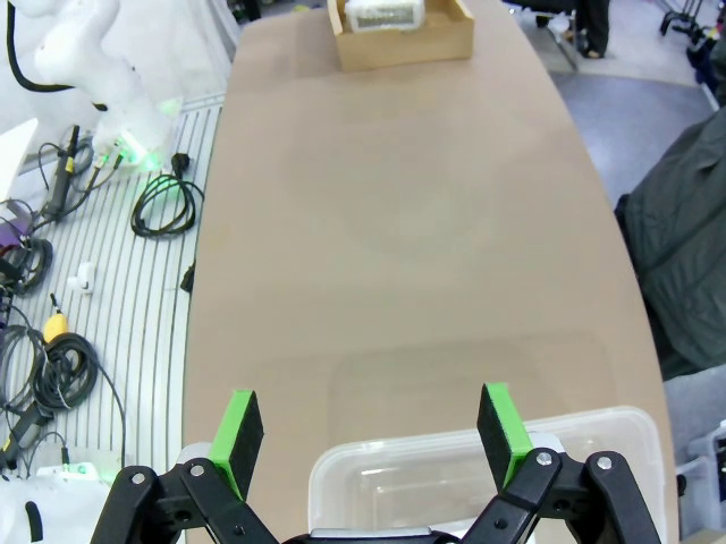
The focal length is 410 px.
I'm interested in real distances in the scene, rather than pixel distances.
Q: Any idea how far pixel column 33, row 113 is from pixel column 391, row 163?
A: Looks like 206.1cm.
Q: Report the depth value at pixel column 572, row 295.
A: About 47.6cm.
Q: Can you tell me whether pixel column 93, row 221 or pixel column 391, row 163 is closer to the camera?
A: I'd say pixel column 391, row 163.
